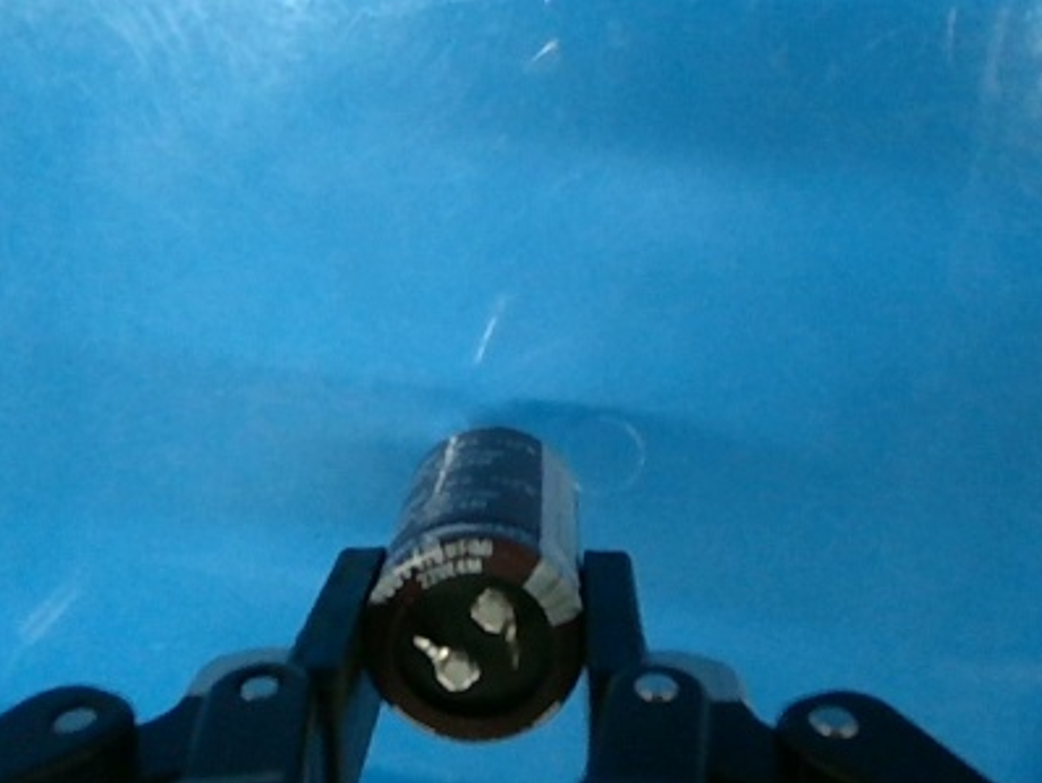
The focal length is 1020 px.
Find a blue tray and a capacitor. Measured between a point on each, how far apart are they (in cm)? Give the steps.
Blue tray: pixel (778, 79), depth ~ 17.5 cm
Capacitor: pixel (475, 603), depth ~ 13.4 cm
Gap in the image plane ~ 9.1 cm
Depth gap = 17.5 - 13.4 = 4.1 cm
Distance = sqrt(gap in the image plane**2 + depth gap**2) = sqrt(9.1**2 + 4.1**2) = 10.0 cm
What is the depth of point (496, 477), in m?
0.156
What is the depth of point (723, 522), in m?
0.197
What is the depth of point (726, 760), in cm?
11.1
